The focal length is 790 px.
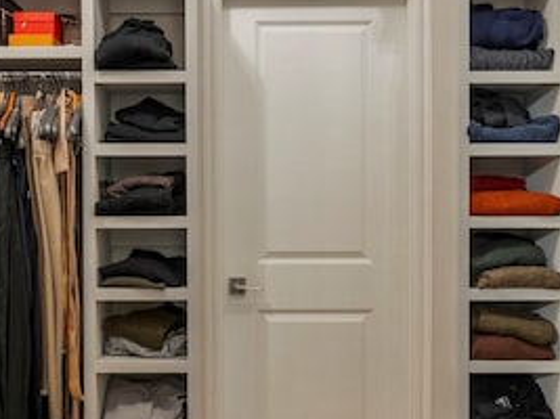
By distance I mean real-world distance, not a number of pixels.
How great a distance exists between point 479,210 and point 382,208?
1.50 feet

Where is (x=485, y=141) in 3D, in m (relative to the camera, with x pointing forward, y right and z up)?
(2.55, 0.65, 0.22)

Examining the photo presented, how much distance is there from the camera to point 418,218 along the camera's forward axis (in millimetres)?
2871

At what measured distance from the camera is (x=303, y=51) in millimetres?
2932

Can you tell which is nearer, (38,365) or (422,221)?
(38,365)

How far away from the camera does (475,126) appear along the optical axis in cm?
254

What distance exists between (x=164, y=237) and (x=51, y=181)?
0.55 metres

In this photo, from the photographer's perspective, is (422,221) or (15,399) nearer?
(15,399)

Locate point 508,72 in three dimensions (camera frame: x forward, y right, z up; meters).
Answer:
(2.54, 0.72, 0.43)

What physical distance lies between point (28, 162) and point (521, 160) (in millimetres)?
1690

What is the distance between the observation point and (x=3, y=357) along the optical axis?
2.32 meters

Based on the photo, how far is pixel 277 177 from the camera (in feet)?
9.54

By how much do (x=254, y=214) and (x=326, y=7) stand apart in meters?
0.81

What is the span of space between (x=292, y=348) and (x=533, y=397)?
2.78 ft

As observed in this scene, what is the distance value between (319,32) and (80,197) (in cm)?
109

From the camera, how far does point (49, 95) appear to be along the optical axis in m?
2.63

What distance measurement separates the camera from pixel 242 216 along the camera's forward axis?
290 cm

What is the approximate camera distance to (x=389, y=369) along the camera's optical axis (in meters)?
2.92

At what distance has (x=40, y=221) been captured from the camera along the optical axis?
239 cm

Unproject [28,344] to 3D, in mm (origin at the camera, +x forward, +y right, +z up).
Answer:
(2339, -765, -411)
